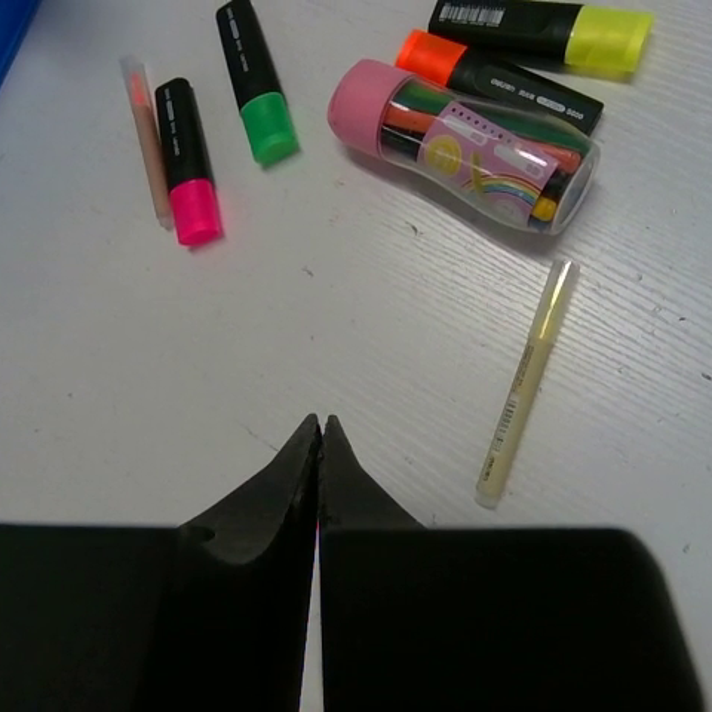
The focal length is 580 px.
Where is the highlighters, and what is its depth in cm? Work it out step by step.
Location: (258, 74)
Edge pixels: (233, 88), (277, 75)
Apparent size = sqrt((277 - 233)**2 + (88 - 75)**2) = 46 px
Actual size ~ 2.6 cm
Depth = focal length * actual size / apparent size = 580 * 2.6 / 46 = 32.8 cm
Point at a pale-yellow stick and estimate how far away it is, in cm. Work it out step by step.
Location: (524, 384)
Edge pixels: (485, 504), (568, 262)
Apparent size = sqrt((568 - 485)**2 + (504 - 262)**2) = 256 px
Actual size ~ 11.9 cm
Depth = focal length * actual size / apparent size = 580 * 11.9 / 256 = 27.0 cm
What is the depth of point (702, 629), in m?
0.24
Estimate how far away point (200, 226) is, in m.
0.33
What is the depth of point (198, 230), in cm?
32.9
